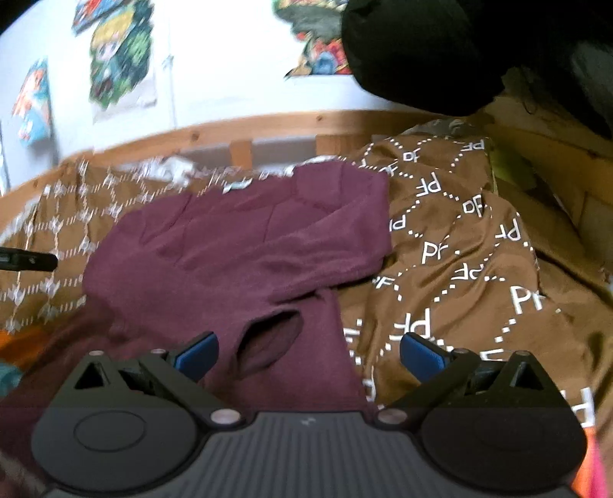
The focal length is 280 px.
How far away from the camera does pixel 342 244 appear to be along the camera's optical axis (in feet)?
1.017

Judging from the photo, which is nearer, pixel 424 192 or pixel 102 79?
pixel 424 192

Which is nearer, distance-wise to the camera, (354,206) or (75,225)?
(354,206)

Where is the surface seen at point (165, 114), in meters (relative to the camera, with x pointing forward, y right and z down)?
(0.596, -0.378, -0.396)

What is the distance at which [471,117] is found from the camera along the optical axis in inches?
18.09

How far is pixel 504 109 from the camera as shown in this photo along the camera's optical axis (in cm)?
39.9

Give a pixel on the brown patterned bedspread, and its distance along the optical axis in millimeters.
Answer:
(459, 245), 234 millimeters

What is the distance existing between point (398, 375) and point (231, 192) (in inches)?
15.26

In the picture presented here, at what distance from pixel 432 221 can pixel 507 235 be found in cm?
8.5

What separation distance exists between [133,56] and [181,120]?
0.880ft

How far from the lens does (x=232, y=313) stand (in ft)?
0.879

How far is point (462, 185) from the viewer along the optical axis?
10.99 inches

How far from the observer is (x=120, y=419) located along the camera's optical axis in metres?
0.045

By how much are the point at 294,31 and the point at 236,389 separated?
0.689 meters

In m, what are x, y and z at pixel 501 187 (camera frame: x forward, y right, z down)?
(0.286, 0.240, -0.098)

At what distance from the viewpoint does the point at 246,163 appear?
1.948ft

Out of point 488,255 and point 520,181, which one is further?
point 520,181

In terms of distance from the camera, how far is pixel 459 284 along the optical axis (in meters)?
0.213
